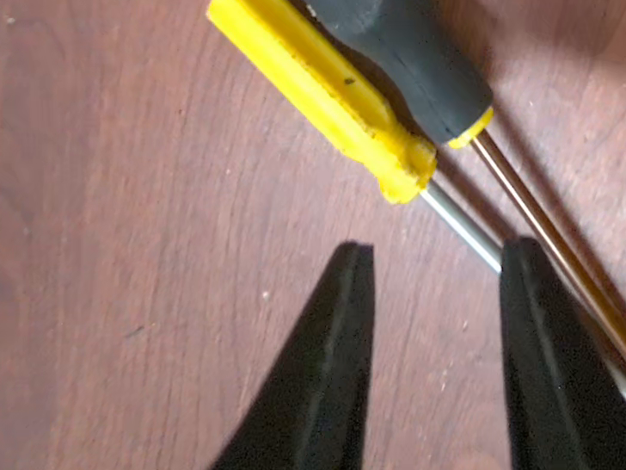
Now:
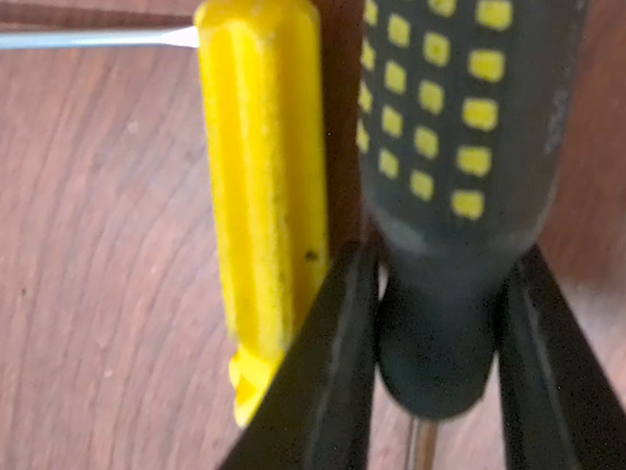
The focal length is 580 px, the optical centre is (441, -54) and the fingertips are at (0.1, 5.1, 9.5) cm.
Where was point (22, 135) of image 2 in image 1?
[184, 3]
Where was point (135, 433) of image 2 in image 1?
[244, 218]
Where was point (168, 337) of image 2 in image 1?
[266, 145]
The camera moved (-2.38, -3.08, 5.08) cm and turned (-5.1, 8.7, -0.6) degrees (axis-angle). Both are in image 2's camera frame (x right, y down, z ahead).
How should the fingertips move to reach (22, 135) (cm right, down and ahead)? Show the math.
Match in image 1: (184, 3)
Lens distortion: small
With the camera's turn undone = (184, 3) rotated by (5.1, -8.7, 0.6) degrees = (71, -50)
Disparity in y = -50 - 135 = -185 px
Pixels from centre = -50 - (-54) = 4 px
Depth = (focal length * move down - pixels from centre * move ahead) / disparity = (580 * (-3.08) - 4 * 5.08) / (-185) = (-1786.4 - 20.32) / (-185) = -1806.72 / (-185) = 9.8 cm
Right of the camera: about -7.1 cm
Down from the camera: about 3.0 cm
Offset = (right, down, depth) - fingertips = (-7.1, 3.0, 9.8) - (0.1, 5.1, 9.5) = (-7.2, -2.1, 0.3) cm
Between the fingers? no
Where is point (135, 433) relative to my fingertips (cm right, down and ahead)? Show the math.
Match in image 1: (244, 218)
Lens distortion: small
With the camera's turn undone = (244, 218) rotated by (5.1, -8.7, 0.6) degrees = (147, 170)
Disparity in y = 170 - 433 = -263 px
Pixels from centre = 170 - (-54) = 224 px
Depth = (focal length * move down - pixels from centre * move ahead) / disparity = (580 * (-3.08) - 224 * 5.08) / (-263) = (-1786.4 - 1137.92) / (-263) = -2924.32 / (-263) = 11.1 cm
Right of the camera: about -5.8 cm
Down from the camera: about 8.7 cm
Offset = (right, down, depth) - fingertips = (-5.8, 8.7, 11.1) - (0.1, 5.1, 9.5) = (-5.9, 3.6, 1.6) cm
Between the fingers? no
